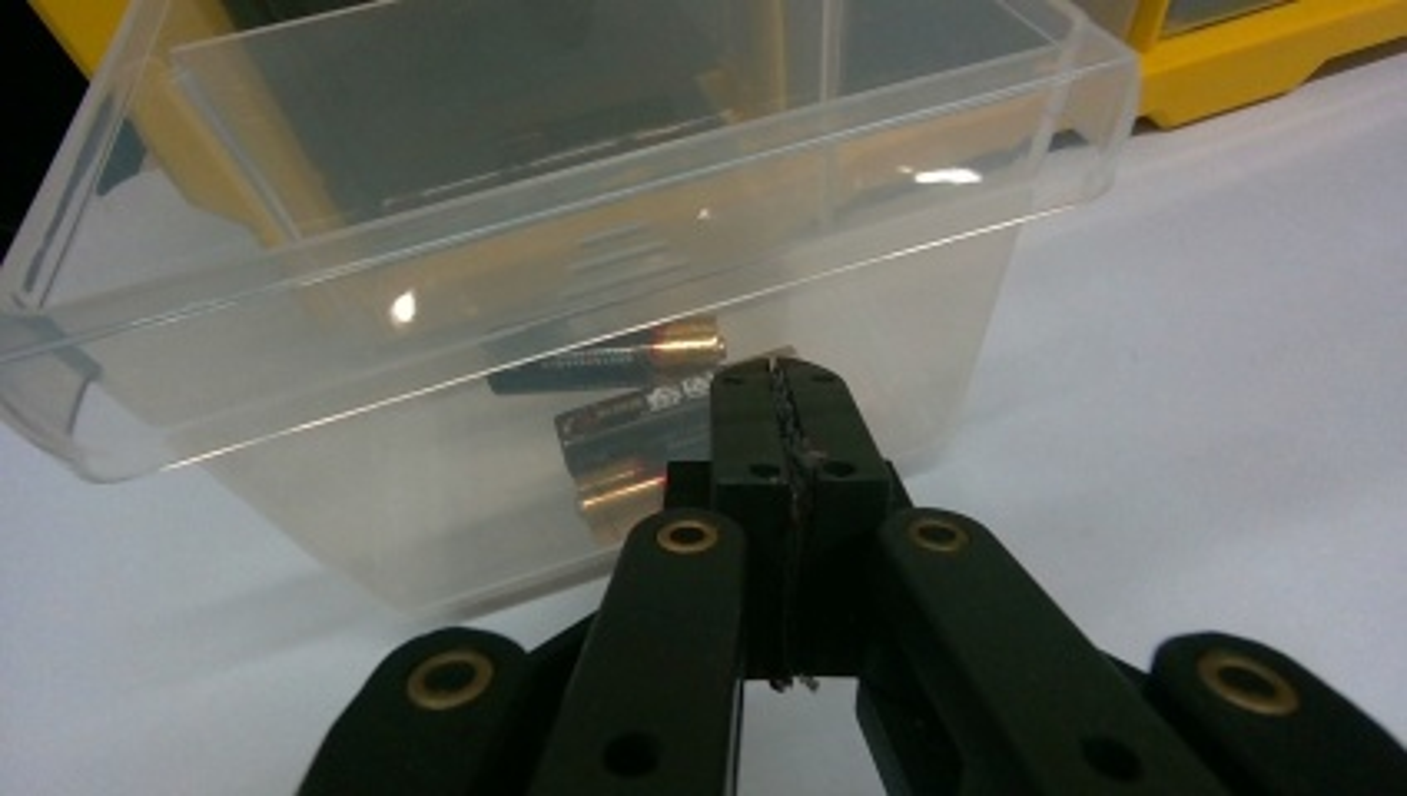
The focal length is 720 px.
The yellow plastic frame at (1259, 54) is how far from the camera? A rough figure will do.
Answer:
About 22 cm
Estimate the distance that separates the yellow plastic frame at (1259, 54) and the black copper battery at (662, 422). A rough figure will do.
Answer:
About 23 cm
